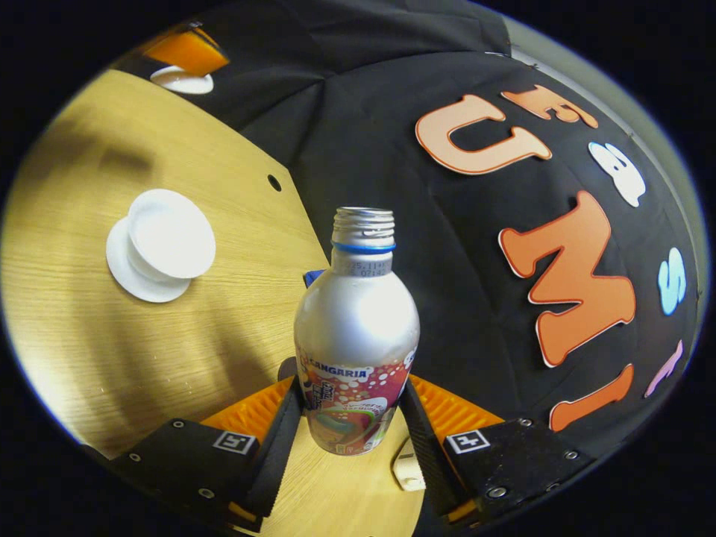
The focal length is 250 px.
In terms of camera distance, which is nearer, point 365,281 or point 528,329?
point 365,281

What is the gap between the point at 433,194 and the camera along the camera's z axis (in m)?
0.501

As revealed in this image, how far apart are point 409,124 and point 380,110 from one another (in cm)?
11.5

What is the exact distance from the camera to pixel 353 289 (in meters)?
0.096

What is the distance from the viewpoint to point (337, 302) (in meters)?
0.095

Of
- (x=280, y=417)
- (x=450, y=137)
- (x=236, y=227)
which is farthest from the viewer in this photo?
(x=450, y=137)

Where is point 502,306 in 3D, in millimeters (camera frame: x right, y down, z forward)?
(297, 85, 423)

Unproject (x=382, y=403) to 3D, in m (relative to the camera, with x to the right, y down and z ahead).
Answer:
(0.014, 0.079, 0.105)

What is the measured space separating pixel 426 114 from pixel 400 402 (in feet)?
2.339

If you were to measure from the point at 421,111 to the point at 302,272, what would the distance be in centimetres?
58.8

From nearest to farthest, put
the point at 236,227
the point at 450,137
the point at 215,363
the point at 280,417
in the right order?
the point at 280,417 < the point at 215,363 < the point at 236,227 < the point at 450,137

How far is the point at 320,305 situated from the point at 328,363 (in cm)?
2.8

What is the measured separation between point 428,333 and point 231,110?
0.846m

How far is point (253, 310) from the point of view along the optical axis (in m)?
0.276

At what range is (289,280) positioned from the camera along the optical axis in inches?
15.48

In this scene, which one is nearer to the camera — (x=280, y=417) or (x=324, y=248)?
(x=280, y=417)

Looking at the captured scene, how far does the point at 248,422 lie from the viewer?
0.079 meters

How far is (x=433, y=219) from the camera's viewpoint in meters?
0.499

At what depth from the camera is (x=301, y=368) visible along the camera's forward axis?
0.106 metres

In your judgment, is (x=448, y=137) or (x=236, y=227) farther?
(x=448, y=137)

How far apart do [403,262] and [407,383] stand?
414 millimetres

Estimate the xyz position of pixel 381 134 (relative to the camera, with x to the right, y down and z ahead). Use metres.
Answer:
(0.066, -0.409, 0.550)

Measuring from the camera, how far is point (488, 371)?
1.378 ft
